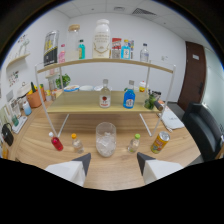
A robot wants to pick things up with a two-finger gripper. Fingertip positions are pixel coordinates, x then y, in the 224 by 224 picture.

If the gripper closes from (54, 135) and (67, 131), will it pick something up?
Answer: No

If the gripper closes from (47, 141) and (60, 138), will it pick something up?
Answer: Yes

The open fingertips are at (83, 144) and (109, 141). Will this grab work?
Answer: No

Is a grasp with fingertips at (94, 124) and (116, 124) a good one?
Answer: No

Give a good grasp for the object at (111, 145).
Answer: [[93, 135], [118, 135]]

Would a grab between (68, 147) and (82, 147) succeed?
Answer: No

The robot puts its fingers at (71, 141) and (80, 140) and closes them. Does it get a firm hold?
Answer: Yes

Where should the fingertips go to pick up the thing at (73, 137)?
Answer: [[71, 141], [80, 140]]

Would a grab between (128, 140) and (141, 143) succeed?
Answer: Yes

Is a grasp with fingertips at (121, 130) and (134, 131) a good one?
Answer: No

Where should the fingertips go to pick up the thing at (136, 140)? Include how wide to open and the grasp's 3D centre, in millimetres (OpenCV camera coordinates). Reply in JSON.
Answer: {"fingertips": [[128, 140], [142, 142]], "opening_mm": 52, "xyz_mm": [86, 106, 301]}

